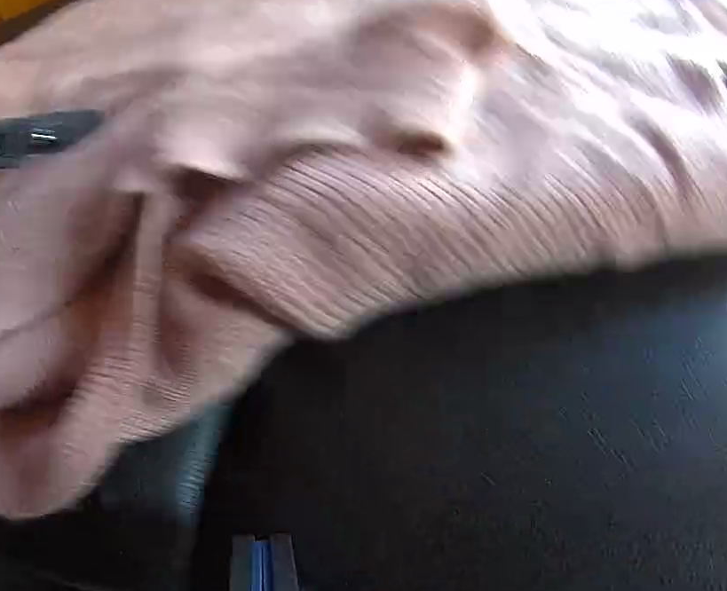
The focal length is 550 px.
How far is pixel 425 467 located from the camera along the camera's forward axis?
149 mm

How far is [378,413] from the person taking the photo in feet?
0.526

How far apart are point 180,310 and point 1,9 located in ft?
4.296

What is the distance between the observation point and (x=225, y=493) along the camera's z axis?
0.499ft

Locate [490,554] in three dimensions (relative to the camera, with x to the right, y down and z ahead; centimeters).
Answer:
(3.7, 6.7, 13.3)

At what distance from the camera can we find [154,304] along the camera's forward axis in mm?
146

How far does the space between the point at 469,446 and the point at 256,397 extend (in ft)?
0.222

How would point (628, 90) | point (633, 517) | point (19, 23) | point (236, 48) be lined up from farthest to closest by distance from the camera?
point (19, 23) > point (236, 48) > point (628, 90) > point (633, 517)

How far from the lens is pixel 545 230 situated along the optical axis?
15.9 cm

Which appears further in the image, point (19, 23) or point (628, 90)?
point (19, 23)

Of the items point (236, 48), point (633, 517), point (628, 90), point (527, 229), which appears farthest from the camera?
point (236, 48)

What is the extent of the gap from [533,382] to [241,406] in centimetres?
9.2

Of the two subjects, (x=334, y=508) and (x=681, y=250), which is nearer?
(x=334, y=508)

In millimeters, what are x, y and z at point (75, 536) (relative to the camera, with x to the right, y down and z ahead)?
(-93, 77, 147)

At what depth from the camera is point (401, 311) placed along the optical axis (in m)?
0.179

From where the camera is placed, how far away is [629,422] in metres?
0.150

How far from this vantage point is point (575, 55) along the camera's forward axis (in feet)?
0.755

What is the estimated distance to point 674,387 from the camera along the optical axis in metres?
0.154

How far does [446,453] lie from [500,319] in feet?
0.159

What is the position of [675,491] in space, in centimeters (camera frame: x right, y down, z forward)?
(9.5, 5.0, 13.5)

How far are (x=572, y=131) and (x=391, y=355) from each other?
0.340 feet

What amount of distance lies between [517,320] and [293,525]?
0.313 ft
